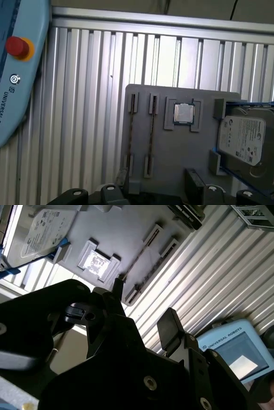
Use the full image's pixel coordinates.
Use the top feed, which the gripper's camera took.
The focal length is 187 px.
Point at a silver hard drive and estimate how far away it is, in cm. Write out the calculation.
Position in the image: (246, 140)
Edges: (250, 186), (258, 106)
Apparent span = sqrt((258 - 250)**2 + (186 - 106)**2) = 80 px
Actual span ~ 10.0 cm
Depth = focal length * actual span / apparent span = 187 * 10.0 / 80 = 23.4 cm
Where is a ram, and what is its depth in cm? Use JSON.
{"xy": [151, 144], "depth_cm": 33.1}
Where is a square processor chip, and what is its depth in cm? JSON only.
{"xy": [183, 112], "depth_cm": 32.0}
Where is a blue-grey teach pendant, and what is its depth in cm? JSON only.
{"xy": [11, 71], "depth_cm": 29.3}
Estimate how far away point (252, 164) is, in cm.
23.1
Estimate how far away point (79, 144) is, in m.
0.339
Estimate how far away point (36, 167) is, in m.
0.340
